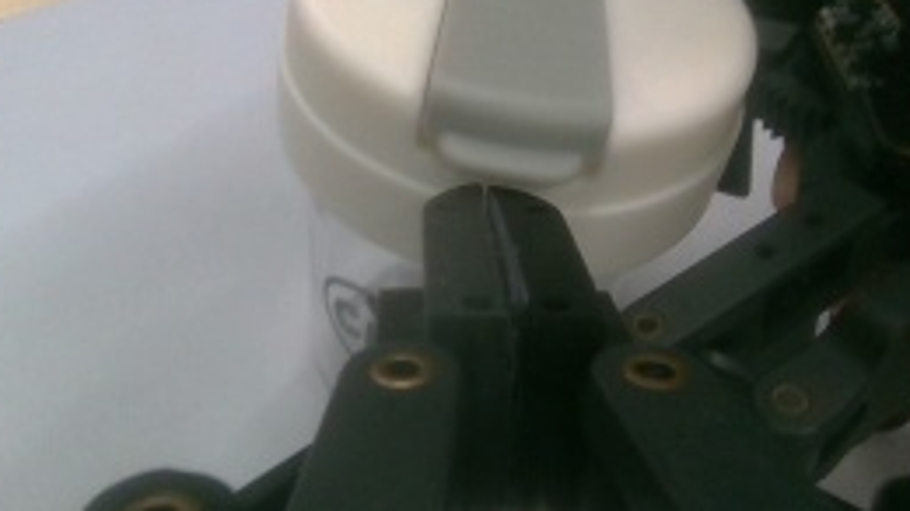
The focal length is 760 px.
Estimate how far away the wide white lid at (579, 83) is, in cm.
10.4
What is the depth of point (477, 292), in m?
0.079
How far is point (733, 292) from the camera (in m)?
0.105
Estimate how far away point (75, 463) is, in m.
0.179
